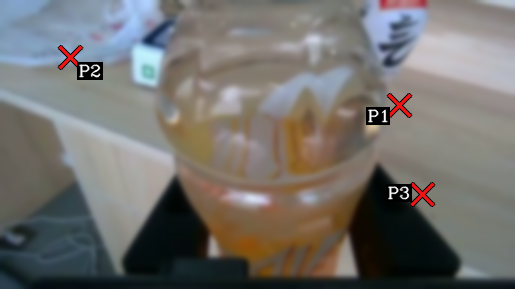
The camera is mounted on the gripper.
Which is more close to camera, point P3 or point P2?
Point P3.
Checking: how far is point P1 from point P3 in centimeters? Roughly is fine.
Roughly 19 cm.
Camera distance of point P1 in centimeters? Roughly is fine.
Roughly 44 cm.
